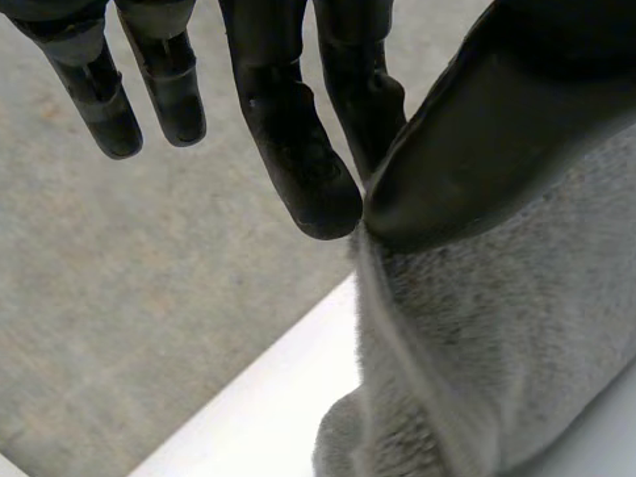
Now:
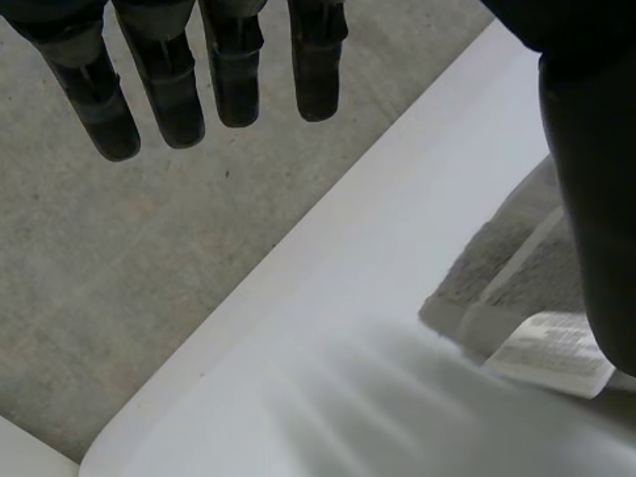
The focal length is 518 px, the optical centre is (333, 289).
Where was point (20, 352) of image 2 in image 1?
[50, 421]
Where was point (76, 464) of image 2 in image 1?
out of view
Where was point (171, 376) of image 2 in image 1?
[176, 451]
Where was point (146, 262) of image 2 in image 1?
[164, 351]
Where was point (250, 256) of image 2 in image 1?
[251, 351]
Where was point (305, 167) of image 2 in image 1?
[304, 279]
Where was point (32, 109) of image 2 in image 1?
[89, 225]
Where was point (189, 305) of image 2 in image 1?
[196, 389]
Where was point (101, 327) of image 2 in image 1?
[120, 404]
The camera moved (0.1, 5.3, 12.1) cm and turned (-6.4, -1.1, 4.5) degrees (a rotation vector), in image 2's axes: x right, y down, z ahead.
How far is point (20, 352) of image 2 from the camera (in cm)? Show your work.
Same point in image 1: (50, 421)
Lens distortion: small
Corrected for the turn = (50, 421) rotated by (6.4, 1.1, -4.5) degrees = (78, 380)
Shift in x = 78 - 20 = 58 px
Pixels from centre = 78 - 333 = -255 px
Depth = (focal length * move right - pixels from centre * move ahead) / shift = (518 * 0.1 - (-255) * 12.1) / 58 = (51.8 - (-3085.5)) / 58 = 3137.3 / 58 = 54.1 cm
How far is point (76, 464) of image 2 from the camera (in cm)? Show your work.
Same point in image 1: out of view, so can't triangulate
Depth ≈ 56.5 cm
